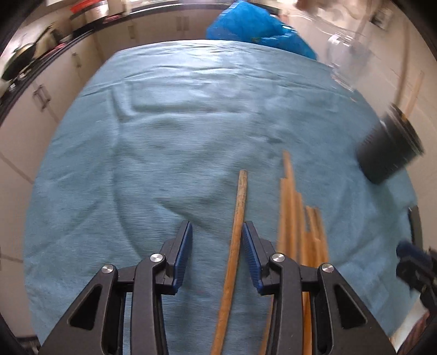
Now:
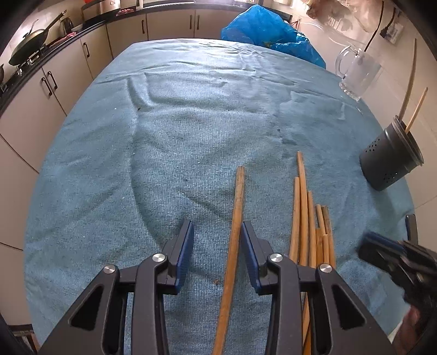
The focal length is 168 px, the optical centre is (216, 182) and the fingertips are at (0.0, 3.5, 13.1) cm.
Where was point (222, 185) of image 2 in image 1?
[201, 193]
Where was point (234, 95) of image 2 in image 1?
[216, 96]
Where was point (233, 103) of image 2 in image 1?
[214, 104]
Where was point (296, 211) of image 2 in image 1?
[284, 215]
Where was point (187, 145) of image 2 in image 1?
[166, 153]
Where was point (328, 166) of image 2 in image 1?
[320, 163]
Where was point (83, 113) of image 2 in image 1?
[70, 127]
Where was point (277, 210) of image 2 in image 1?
[262, 216]
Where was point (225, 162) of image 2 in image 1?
[204, 168]
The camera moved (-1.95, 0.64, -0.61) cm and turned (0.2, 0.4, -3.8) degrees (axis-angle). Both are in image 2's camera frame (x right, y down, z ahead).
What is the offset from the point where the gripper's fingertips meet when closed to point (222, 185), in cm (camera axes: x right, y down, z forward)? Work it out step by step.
Same point in image 1: (201, 193)
Lens distortion: small
Without the rotation = (201, 193) rotated by (-0.2, -0.4, 3.8) degrees = (199, 193)
Shift in x = 199 - 222 = -23 px
Pixels from centre = 199 - 216 = -17 px
Depth = (focal length · move right - pixels from centre · move ahead) / shift = (168 · (-1.95) - (-17) · (-0.61)) / (-23) = (-327.6 - 10.37) / (-23) = -337.97 / (-23) = 14.7 cm
Right of the camera = (x - centre x) · depth / focal length = (222 - 216) · 14.7 / 168 = 0.5 cm
Down from the camera = (y - centre y) · depth / focal length = (185 - 182) · 14.7 / 168 = 0.3 cm
Offset = (right, down, depth) - fingertips = (0.5, 0.3, 14.7) - (0.0, 3.5, 13.1) = (0.5, -3.2, 1.6) cm
Between the fingers? no
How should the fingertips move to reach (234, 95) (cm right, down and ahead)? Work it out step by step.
Same point in image 1: (216, 96)
Lens distortion: too large to triangulate
Depth by eye ≈ 20.9 cm
Right of the camera ≈ 2.5 cm
Down from the camera ≈ -12.0 cm
Offset = (right, down, depth) - fingertips = (2.5, -12.0, 20.9) - (0.0, 3.5, 13.1) = (2.5, -15.5, 7.8) cm
Between the fingers? no
